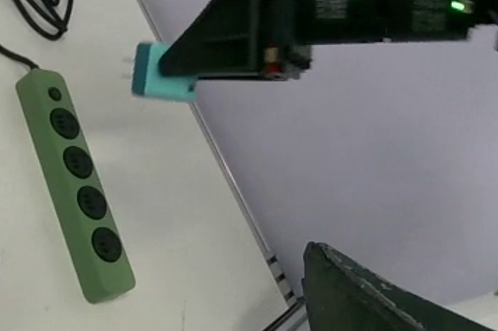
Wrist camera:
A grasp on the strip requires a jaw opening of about 51 mm.
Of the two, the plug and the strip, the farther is the strip.
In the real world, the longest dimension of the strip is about 248 mm.
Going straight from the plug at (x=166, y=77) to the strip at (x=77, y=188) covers 178 mm.
